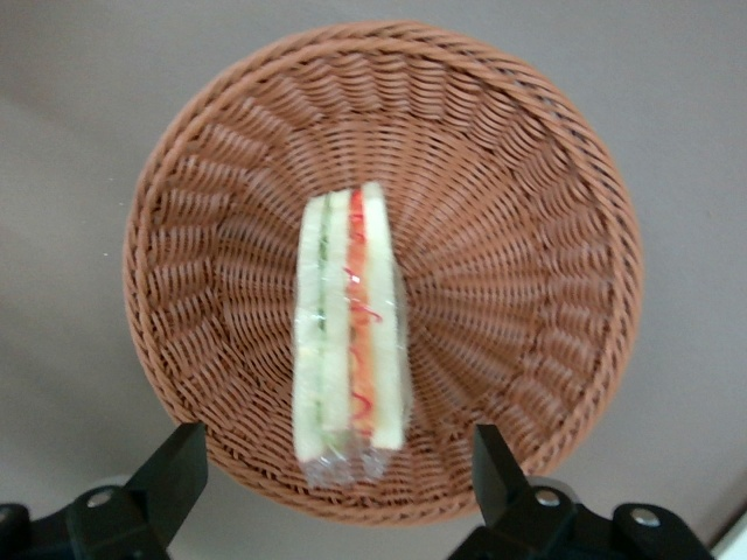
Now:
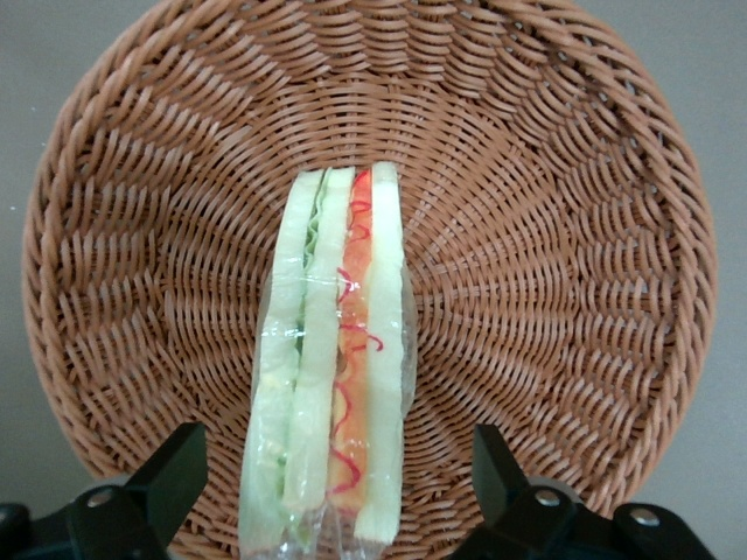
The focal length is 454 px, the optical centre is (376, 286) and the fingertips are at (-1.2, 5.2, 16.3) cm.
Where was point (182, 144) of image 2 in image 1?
[221, 189]
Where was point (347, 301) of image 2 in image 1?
[352, 290]
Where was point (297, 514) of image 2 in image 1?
[332, 435]
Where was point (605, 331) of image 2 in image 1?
[568, 289]
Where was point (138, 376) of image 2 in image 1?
[212, 367]
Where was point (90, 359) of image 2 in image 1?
[178, 358]
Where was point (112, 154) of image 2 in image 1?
[174, 207]
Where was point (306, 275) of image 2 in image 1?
[322, 276]
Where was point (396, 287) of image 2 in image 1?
[387, 276]
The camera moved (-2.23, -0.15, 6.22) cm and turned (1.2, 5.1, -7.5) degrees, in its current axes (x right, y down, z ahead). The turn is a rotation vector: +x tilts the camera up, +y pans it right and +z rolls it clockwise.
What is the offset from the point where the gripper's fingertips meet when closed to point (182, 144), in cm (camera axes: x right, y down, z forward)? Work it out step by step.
In image 1: (221, 189)
Lens distortion: small
With the camera's turn undone = (221, 189) rotated by (-1.2, -5.1, 7.5) degrees = (189, 173)
Shift in y = 173 - 144 = 29 px
Pixels from centre = 173 - 286 = -113 px
Depth = (focal length × move down - pixels from centre × move ahead) / shift = (454 × (-0.15) - (-113) × 6.22) / 29 = (-68.1 - (-702.86)) / 29 = 634.76 / 29 = 21.9 cm
Right of the camera = (x - centre x) × depth / focal length = (182 - 376) × 21.9 / 454 = -9.4 cm
Down from the camera = (y - centre y) × depth / focal length = (144 - 286) × 21.9 / 454 = -6.8 cm
From the fingertips = (right, down, depth) - fingertips = (-9.4, -6.8, 21.9) - (-1.2, 5.2, 16.3) = (-8.2, -12.0, 5.6) cm
Between the fingers? no
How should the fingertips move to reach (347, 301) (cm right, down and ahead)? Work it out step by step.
In image 1: (352, 290)
Lens distortion: small
With the camera's turn undone = (352, 290) rotated by (-1.2, -5.1, 7.5) degrees = (310, 294)
Shift in x = 310 - 347 = -37 px
Pixels from centre = 310 - 376 = -66 px
Depth = (focal length × move right - pixels from centre × move ahead) / shift = (454 × (-2.23) - (-66) × 6.22) / (-37) = (-1012.42 - (-410.52)) / (-37) = -601.9 / (-37) = 16.3 cm
Right of the camera = (x - centre x) × depth / focal length = (347 - 376) × 16.3 / 454 = -1.0 cm
Down from the camera = (y - centre y) × depth / focal length = (301 - 286) × 16.3 / 454 = 0.5 cm
From the fingertips = (right, down, depth) - fingertips = (-1.0, 0.5, 16.3) - (-1.2, 5.2, 16.3) = (0.2, -4.7, 0.0) cm
Between the fingers? no
